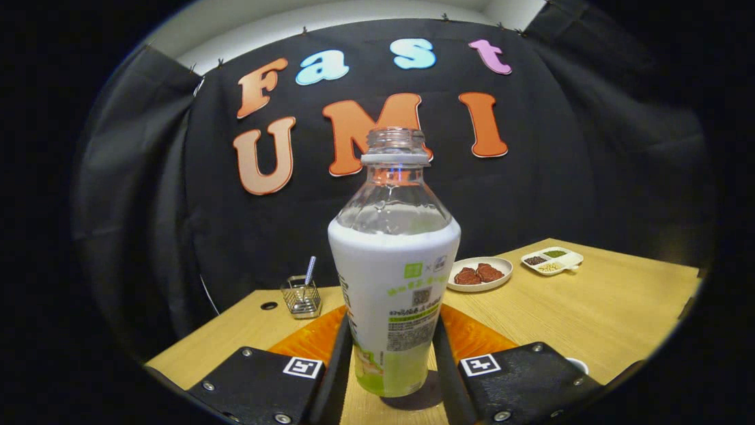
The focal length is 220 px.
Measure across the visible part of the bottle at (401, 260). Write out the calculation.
Actual size ≈ 5.2 cm
Edges: (337, 274), (457, 249)
Size in pixels = sqrt((457 - 337)^2 + (274 - 249)^2) = 123 px
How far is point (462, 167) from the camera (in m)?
0.69
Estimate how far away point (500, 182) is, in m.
0.71
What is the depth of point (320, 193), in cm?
68.1
